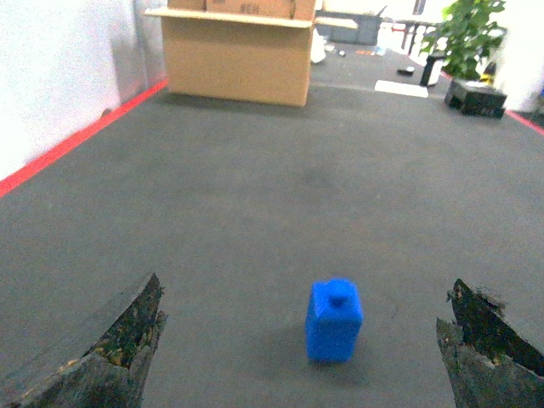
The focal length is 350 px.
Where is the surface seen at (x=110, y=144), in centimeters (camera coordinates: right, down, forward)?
(-39.4, -16.0, 79.3)

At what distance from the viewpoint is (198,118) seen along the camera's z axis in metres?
0.975

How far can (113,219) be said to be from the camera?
54.7 centimetres

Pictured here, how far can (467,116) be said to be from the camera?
1204mm

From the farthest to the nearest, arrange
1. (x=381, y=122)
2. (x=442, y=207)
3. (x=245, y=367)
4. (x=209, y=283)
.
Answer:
(x=381, y=122) → (x=442, y=207) → (x=209, y=283) → (x=245, y=367)

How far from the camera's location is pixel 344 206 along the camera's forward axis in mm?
627

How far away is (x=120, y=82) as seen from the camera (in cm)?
100.6

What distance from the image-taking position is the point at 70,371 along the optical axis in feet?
0.203

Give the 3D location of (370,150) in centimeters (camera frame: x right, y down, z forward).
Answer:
(22.6, -15.9, 86.8)

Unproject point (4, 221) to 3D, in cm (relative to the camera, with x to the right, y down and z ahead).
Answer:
(-42.3, 1.3, 52.4)

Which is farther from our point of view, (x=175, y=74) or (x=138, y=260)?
(x=175, y=74)

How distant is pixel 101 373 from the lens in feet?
0.227

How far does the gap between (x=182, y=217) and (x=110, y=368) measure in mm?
509

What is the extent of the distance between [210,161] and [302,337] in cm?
47.8

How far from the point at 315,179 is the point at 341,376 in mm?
431

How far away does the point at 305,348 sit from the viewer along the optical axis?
0.372m

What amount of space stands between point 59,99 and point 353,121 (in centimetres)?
76.9

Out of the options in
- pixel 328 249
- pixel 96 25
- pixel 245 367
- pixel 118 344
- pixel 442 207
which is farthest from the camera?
pixel 96 25

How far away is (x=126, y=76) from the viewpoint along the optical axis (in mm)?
1037

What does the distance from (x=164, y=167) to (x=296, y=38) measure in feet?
1.942

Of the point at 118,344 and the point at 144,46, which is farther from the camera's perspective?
the point at 144,46

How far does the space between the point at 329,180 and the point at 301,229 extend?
19.3 centimetres

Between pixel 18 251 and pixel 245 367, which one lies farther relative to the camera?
pixel 18 251
